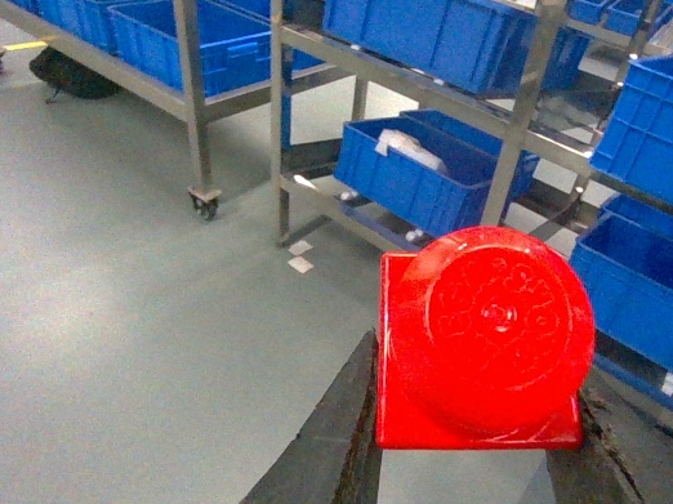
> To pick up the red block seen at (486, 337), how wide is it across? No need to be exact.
About 3 centimetres, judging by the image.
